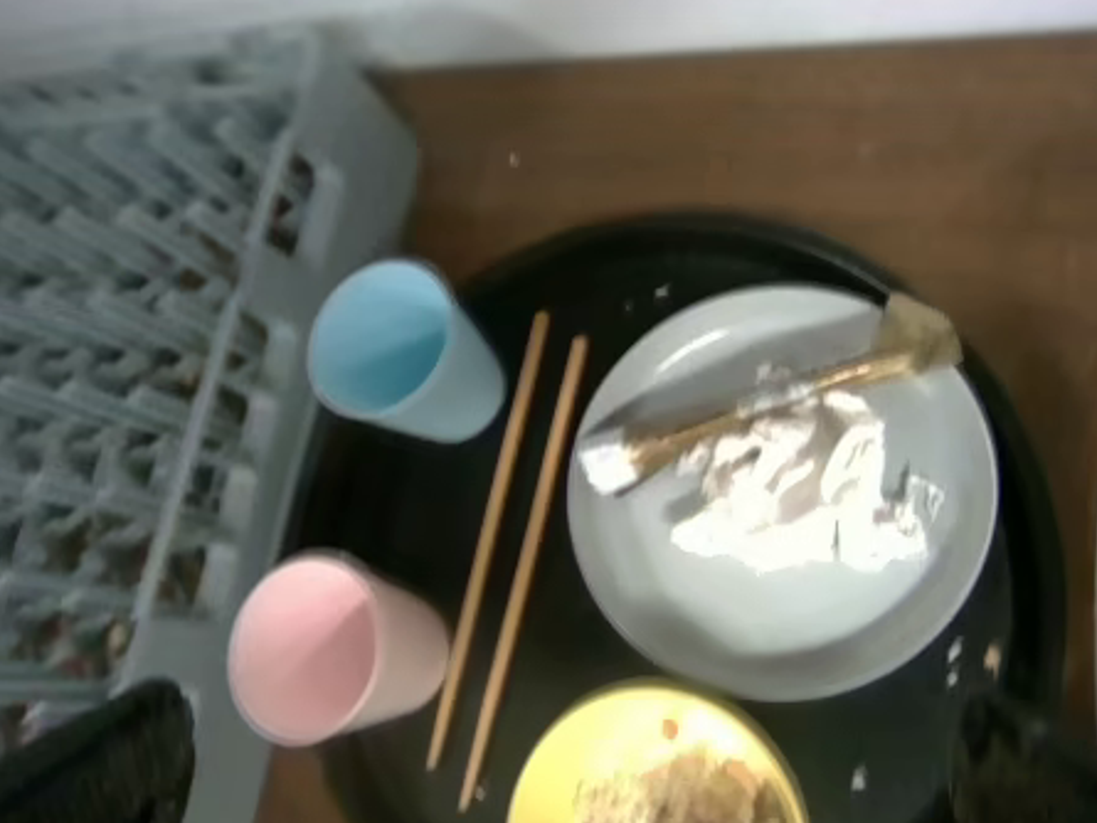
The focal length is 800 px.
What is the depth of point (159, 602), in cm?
36.8
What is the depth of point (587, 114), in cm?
48.5
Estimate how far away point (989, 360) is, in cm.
36.5
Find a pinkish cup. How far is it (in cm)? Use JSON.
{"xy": [336, 639], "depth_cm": 37.3}
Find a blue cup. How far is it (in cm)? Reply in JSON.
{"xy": [403, 360], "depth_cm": 41.2}
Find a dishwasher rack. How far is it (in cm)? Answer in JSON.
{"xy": [35, 570], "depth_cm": 50.8}
